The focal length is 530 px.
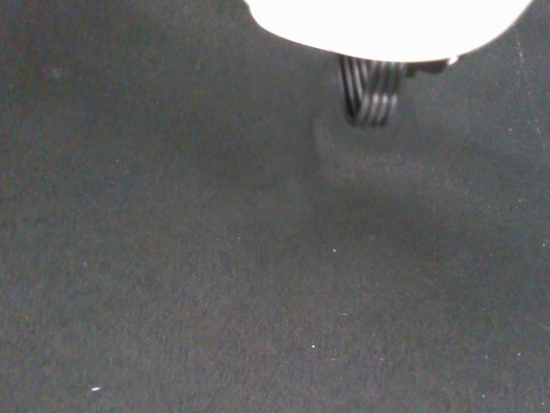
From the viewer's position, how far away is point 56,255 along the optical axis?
220 mm

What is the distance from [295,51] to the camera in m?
0.218

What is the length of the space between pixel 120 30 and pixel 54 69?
31 millimetres

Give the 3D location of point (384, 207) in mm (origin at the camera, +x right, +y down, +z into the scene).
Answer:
(45, 0, 221)

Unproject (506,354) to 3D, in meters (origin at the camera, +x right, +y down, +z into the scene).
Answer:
(0.096, 0.061, 0.224)

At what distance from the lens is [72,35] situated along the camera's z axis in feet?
0.711

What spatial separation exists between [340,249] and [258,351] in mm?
54

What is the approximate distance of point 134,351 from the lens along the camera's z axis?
0.221m

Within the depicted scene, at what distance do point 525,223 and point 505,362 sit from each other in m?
0.059

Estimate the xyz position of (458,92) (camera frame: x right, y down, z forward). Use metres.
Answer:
(0.075, -0.047, 0.220)

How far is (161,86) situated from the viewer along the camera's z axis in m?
0.218

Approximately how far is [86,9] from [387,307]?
0.566 feet

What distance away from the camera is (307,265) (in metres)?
0.221

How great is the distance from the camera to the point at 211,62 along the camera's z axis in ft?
0.715

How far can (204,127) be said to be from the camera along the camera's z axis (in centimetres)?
21.9

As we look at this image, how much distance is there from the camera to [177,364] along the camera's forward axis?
8.73 inches

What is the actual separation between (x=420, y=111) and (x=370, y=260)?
65 mm

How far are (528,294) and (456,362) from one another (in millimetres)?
41
